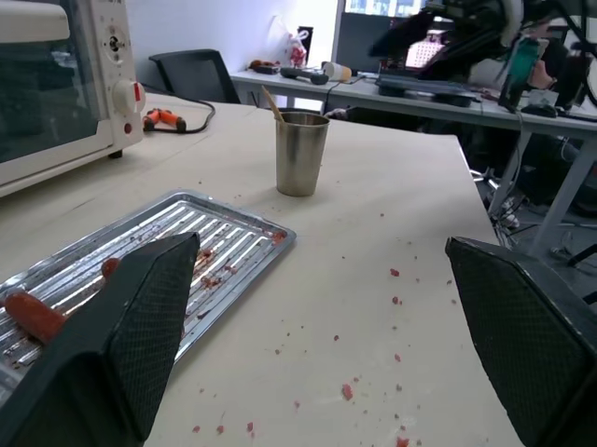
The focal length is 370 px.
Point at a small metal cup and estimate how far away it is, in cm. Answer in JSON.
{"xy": [301, 135], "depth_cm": 40.0}
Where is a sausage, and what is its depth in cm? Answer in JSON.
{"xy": [40, 321], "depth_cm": 21.5}
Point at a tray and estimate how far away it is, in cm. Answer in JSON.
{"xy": [241, 242], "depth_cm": 32.5}
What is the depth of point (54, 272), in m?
0.27
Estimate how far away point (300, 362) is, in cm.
22.1
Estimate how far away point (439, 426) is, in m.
0.20
